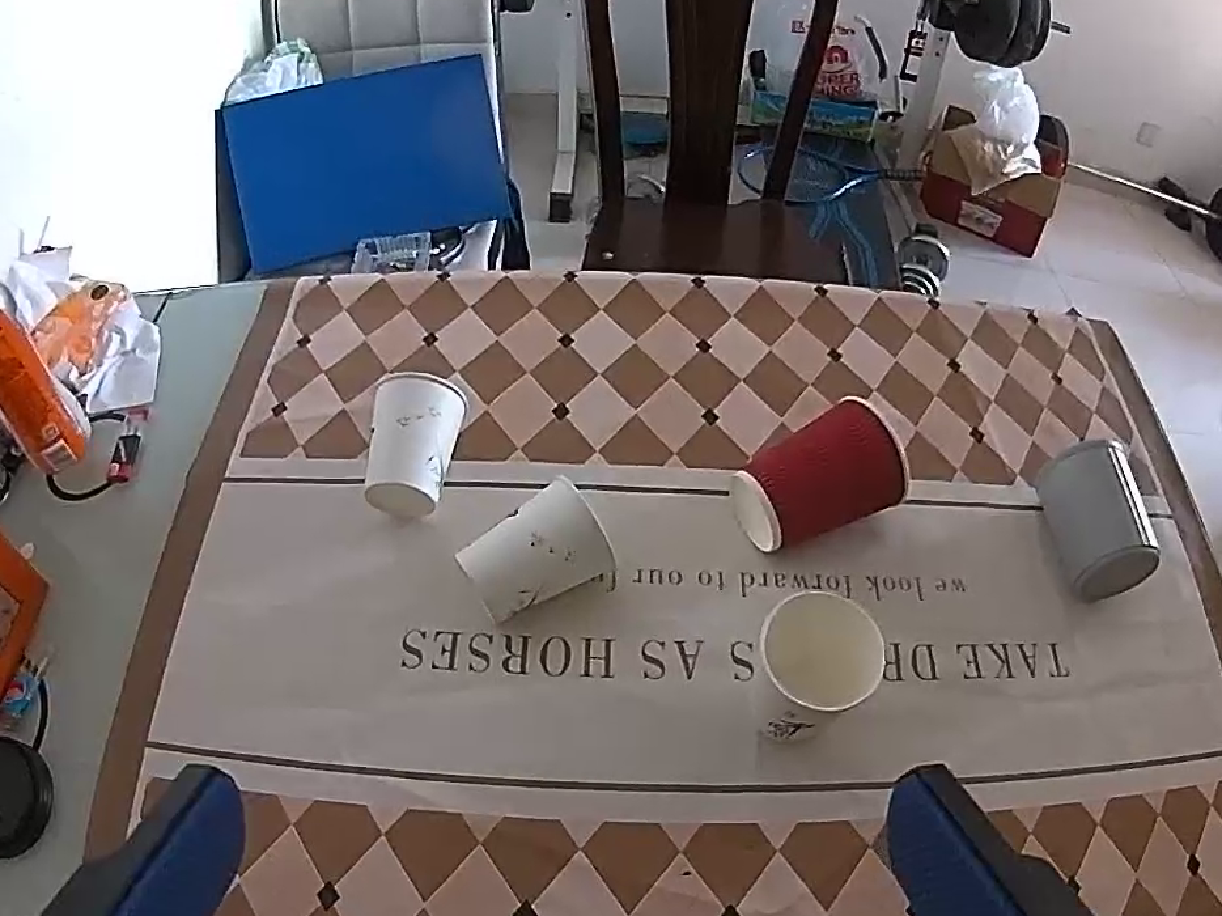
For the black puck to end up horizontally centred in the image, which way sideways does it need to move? Right
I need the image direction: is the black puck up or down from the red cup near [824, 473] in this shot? Down
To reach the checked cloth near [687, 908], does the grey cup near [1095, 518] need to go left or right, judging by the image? Left
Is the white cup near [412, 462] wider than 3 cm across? Yes
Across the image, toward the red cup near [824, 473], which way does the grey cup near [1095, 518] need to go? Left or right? Left
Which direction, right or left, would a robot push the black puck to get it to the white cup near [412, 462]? Right
